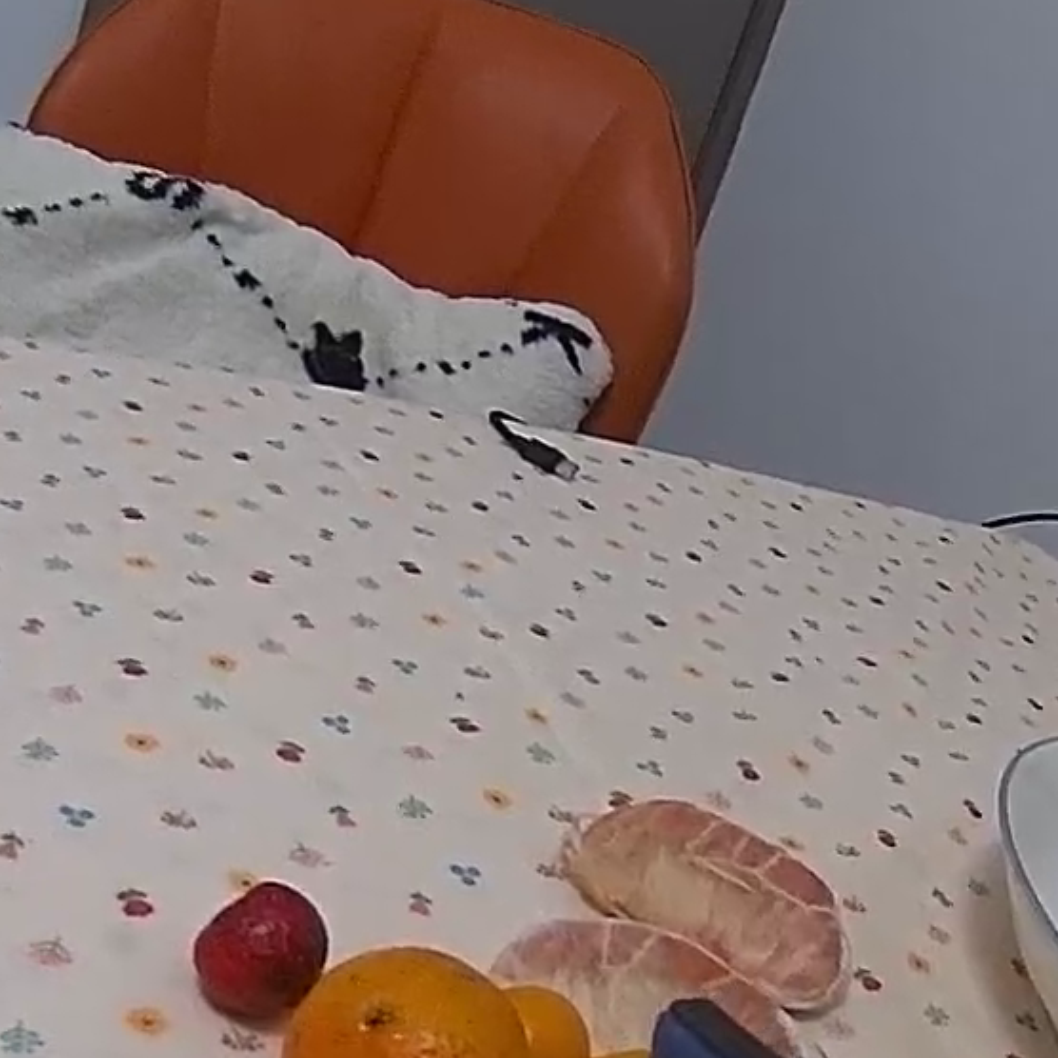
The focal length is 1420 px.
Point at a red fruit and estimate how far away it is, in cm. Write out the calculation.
Location: (263, 946)
Edge pixels: (210, 1006), (313, 903)
Apparent size = sqrt((313 - 210)^2 + (1006 - 903)^2) = 146 px
Actual size: about 2.7 cm
Distance = focal length * actual size / apparent size = 1420 * 2.7 / 146 = 26.3 cm
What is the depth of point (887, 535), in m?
0.633
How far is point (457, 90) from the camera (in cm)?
96.8
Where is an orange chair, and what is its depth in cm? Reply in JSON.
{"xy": [402, 124], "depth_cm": 98.1}
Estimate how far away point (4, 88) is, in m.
1.575
